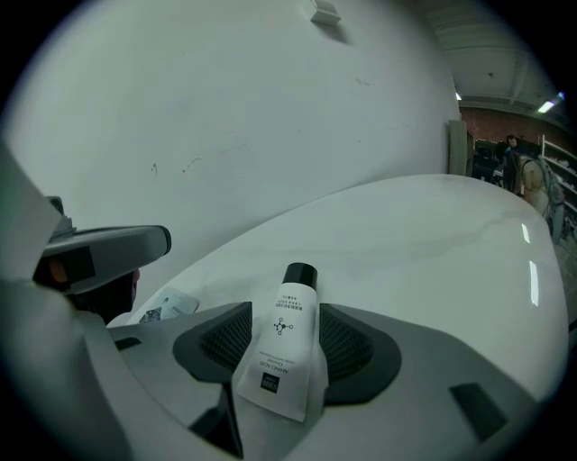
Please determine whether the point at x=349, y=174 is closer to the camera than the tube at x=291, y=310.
No
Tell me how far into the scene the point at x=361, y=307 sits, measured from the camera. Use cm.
About 10.6 cm
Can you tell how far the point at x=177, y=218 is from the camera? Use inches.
About 10.0 in
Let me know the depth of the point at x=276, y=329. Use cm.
About 8.8 cm
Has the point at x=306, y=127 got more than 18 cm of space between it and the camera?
Yes
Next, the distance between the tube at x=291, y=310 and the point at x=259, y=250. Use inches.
About 5.5 in
